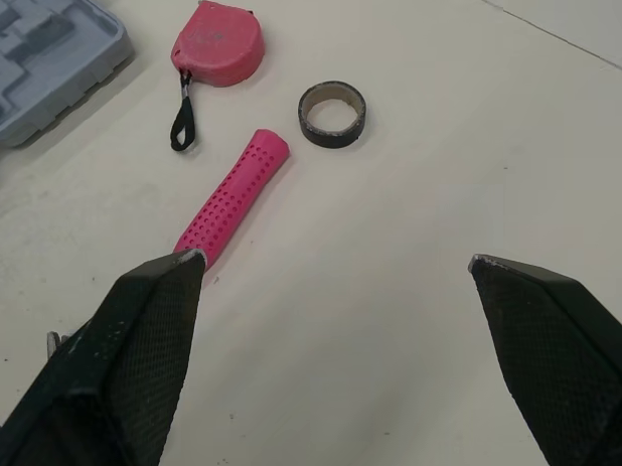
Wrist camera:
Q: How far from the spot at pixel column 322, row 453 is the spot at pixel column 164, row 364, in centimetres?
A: 12.2 cm
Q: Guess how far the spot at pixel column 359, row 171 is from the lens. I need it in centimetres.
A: 22.6 cm
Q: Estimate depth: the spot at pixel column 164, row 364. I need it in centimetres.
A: 7.3 cm
